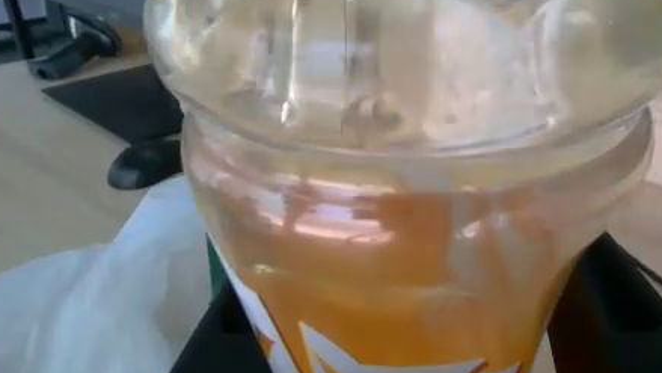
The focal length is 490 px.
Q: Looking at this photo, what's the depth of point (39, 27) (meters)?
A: Approx. 1.075 metres.
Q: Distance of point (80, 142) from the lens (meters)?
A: Approx. 0.574 metres.
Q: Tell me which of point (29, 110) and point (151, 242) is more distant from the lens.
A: Point (29, 110).
